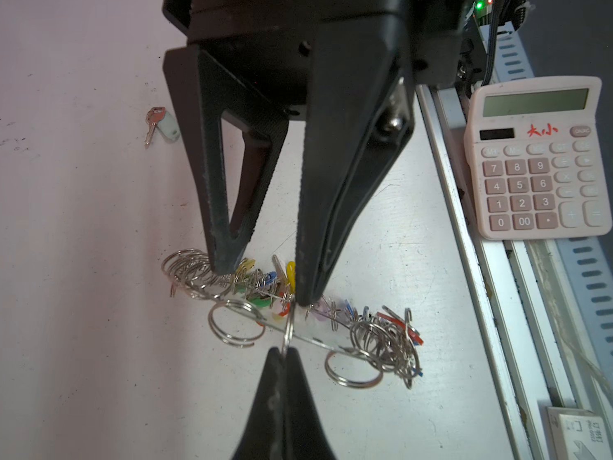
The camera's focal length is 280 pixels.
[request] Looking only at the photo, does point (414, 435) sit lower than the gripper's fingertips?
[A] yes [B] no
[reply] A
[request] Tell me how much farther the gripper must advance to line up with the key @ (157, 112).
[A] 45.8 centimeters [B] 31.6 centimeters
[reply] B
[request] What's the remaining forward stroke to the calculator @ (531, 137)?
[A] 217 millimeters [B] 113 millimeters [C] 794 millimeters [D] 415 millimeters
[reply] A
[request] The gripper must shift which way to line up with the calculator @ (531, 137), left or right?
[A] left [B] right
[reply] B
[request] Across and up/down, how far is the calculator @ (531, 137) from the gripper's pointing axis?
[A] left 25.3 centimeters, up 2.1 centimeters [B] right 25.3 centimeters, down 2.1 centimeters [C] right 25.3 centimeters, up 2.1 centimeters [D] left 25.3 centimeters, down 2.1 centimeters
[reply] C
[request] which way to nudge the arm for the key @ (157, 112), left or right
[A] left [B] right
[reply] A
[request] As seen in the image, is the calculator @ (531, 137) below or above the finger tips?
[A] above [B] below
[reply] A
